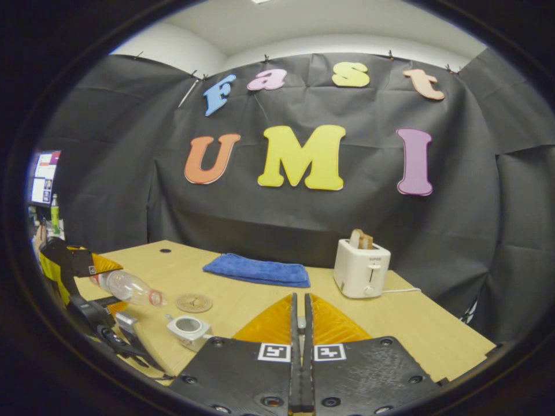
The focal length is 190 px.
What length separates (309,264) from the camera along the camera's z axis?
29.69 inches

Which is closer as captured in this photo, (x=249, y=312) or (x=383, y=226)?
(x=249, y=312)

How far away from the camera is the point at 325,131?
0.709m

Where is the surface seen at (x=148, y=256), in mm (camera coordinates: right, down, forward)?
(-583, 220, 678)

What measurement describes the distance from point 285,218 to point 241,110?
0.679 meters

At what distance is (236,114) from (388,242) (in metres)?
0.987

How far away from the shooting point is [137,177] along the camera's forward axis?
2.703 feet

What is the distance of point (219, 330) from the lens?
289 millimetres

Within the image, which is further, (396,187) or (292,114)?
(292,114)

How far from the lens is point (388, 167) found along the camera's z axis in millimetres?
606

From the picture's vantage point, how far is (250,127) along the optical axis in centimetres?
84.9

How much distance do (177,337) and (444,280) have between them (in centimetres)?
87.9

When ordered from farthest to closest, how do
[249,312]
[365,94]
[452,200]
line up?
[365,94], [452,200], [249,312]

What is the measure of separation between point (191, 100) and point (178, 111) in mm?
112

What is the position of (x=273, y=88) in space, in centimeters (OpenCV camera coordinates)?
(-4.3, -71.4, 82.1)

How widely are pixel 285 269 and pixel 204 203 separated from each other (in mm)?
507

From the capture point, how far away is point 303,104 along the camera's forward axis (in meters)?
0.755

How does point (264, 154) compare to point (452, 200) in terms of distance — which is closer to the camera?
point (452, 200)

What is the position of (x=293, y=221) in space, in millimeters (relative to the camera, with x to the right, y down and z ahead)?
(65, 57, 750)

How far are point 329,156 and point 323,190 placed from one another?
0.156 meters

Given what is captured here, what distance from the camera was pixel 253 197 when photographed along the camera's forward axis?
807mm

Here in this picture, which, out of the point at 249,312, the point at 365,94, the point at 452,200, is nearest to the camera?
the point at 249,312

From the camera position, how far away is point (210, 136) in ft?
2.971
